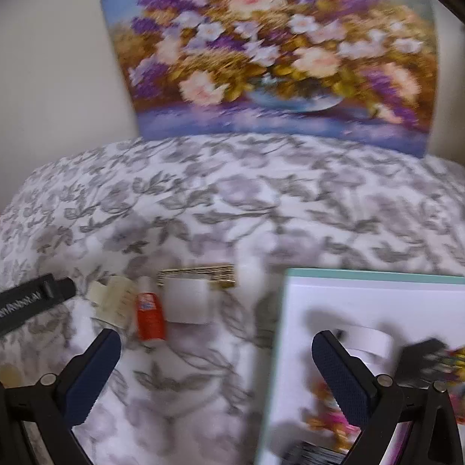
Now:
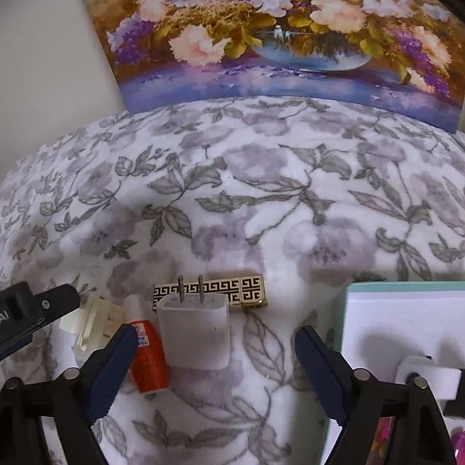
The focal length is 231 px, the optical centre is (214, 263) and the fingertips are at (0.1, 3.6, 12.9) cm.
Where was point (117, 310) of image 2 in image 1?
[132, 286]
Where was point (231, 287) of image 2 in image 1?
[212, 272]
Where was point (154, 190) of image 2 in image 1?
[162, 206]
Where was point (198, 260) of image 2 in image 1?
[192, 255]
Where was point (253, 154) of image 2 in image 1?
[237, 183]
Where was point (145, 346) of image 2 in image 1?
[151, 309]
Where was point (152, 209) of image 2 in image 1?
[161, 220]
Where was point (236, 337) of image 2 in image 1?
[215, 307]
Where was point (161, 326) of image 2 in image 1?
[162, 297]
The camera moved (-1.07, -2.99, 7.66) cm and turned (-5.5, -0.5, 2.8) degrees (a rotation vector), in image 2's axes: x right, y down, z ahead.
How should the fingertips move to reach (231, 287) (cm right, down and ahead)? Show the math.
In image 1: (212, 272)
Lens distortion: small
Without the rotation = (212, 272) rotated by (5.5, 0.5, -2.8) degrees = (214, 250)
Disparity in y = 250 - 287 = -37 px
Pixels from centre = 250 - 263 = -13 px
Depth = (focal length · move down - pixels from centre · move ahead) / disparity = (231 · (-2.99) - (-13) · 7.66) / (-37) = (-690.69 - (-99.58)) / (-37) = -591.11 / (-37) = 16.0 cm
Right of the camera = (x - centre x) · depth / focal length = (231 - 214) · 16.0 / 231 = 1.2 cm
Down from the camera = (y - centre y) · depth / focal length = (287 - 263) · 16.0 / 231 = 1.7 cm
From the fingertips = (right, down, depth) - fingertips = (1.2, 1.7, 16.0) - (0.1, 3.6, 12.9) = (1.1, -1.9, 3.1) cm
Is that point where the fingertips would close? no
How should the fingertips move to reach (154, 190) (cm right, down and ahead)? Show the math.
In image 1: (162, 206)
Lens distortion: small
Without the rotation = (162, 206) rotated by (5.5, 0.5, -2.8) degrees = (159, 185)
Disparity in x = 159 - 154 = 5 px, too small to triangulate
Estimated depth ≈ 21.6 cm
Right of the camera ≈ -6.0 cm
Down from the camera ≈ -7.2 cm
From the fingertips = (right, down, depth) - fingertips = (-6.0, -7.2, 21.6) - (0.1, 3.6, 12.9) = (-6.1, -10.8, 8.7) cm
Is that point where the fingertips would close? no
